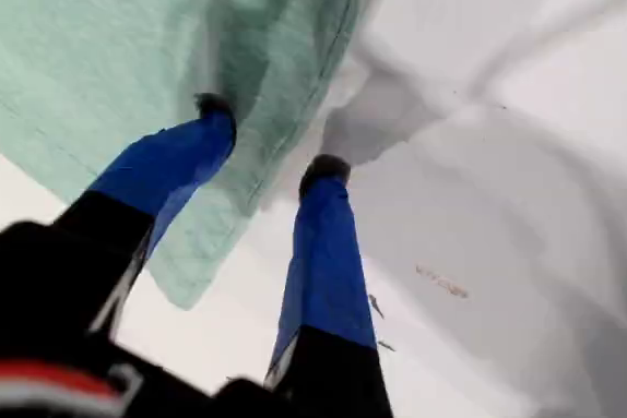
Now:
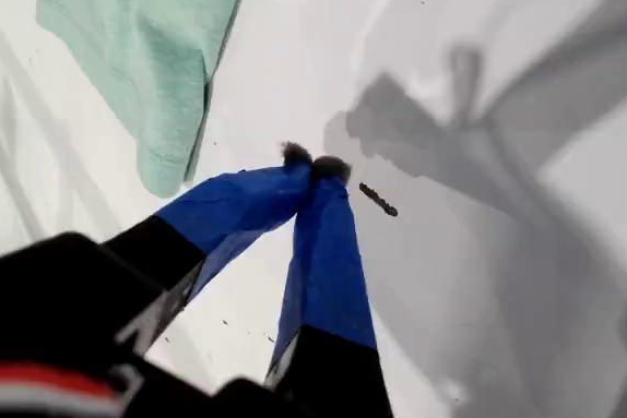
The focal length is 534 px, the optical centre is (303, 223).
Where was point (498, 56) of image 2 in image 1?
[600, 156]
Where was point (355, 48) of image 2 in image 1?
[423, 143]
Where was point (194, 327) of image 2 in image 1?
[209, 374]
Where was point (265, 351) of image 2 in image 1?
hidden
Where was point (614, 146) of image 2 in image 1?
out of view
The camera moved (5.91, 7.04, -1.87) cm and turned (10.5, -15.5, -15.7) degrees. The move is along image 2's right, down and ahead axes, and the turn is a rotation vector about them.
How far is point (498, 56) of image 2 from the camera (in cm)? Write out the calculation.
In image 1: (600, 156)
Lens distortion: small
With the camera's turn undone = (600, 156) rotated by (-10.5, 15.5, 15.7) degrees = (827, 375)
Shift in x = 827 − 498 = 329 px
Pixels from centre = 827 − 303 = 524 px
Depth = (focal length × move right − pixels from centre × move ahead) / shift = (534 × 5.91 − 524 × (-1.87)) / 329 = (3155.94 − (-979.88)) / 329 = 4135.82 / 329 = 12.6 cm
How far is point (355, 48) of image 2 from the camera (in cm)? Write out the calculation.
In image 1: (423, 143)
Lens distortion: small
With the camera's turn undone = (423, 143) rotated by (-10.5, 15.5, 15.7) degrees = (592, 298)
Shift in y = 298 − 48 = 250 px
Pixels from centre = 298 − 223 = 75 px
Depth = (focal length × move down − pixels from centre × move ahead) / shift = (534 × 7.04 − 75 × (-1.87)) / 250 = (3759.36 − (-140.25)) / 250 = 3899.61 / 250 = 15.6 cm
